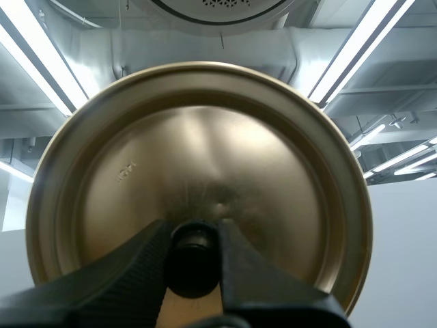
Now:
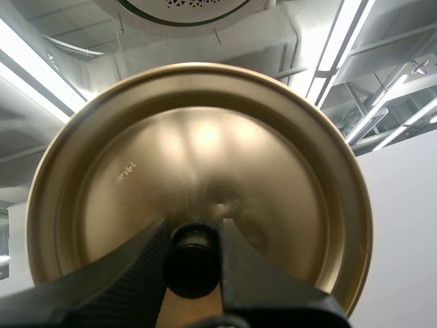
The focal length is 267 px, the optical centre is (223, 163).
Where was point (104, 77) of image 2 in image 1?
[96, 51]
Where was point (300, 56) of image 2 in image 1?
[295, 82]
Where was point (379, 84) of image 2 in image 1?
[359, 127]
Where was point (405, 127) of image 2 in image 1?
[372, 173]
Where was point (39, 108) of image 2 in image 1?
[14, 64]
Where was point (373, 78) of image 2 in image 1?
[354, 121]
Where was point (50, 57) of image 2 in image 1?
[41, 14]
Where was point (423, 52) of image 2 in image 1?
[402, 108]
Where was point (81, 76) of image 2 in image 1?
[71, 44]
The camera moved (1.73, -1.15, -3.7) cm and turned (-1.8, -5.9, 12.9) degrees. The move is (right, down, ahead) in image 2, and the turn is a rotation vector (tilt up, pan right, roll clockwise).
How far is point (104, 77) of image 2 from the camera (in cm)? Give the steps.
In image 1: (96, 51)
Lens distortion: small
Without the rotation = (96, 51) rotated by (1.8, 5.9, -12.9) degrees = (105, 74)
Parallax in y = 74 - 77 = -3 px, too small to triangulate
Depth ~ 194.9 cm
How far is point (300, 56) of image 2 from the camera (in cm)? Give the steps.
In image 1: (295, 82)
Lens distortion: small
Without the rotation = (295, 82) rotated by (1.8, 5.9, -12.9) degrees = (304, 52)
Parallax in x = 304 - 300 = 4 px, too small to triangulate
Depth ~ 208.3 cm
